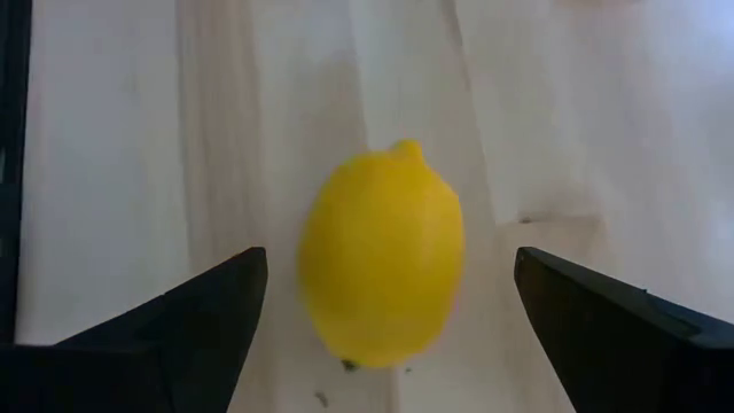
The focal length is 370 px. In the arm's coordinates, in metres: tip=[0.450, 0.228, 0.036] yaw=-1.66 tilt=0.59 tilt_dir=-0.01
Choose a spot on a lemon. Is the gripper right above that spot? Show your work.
Lemon: pixel (382, 252)
Spot straight below the gripper: (401, 267)
Error right in the picture ~ -0.005 m
Error up in the picture ~ 0.004 m
Picture right, in the arm's axes = (cos(yaw), sin(yaw)) = (cos(-1.66), sin(-1.66)) = (-0.089, -0.996)
Picture up, in the arm's axes = (-sin(yaw), cos(yaw)) = (0.996, -0.089)
Move = error right * picture right + error up * picture up = -0.005 * (-0.089, -0.996) + 0.004 * (0.996, -0.089) = (0.004, 0.005) m
New position = tip + move = (0.450, 0.228) + (0.004, 0.005) = (0.454, 0.233) m
Length of the move = sqrt(0.004**2 + 0.005**2) = 0.006 m
Lined up (within 0.02 m)? 0.006 < 0.02, so yes
